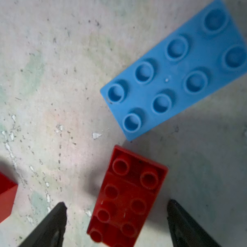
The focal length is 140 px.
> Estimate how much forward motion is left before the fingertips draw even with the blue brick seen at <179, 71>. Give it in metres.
0.005 metres
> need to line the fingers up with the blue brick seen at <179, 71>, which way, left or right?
right
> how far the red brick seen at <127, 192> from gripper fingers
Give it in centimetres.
2.3 centimetres
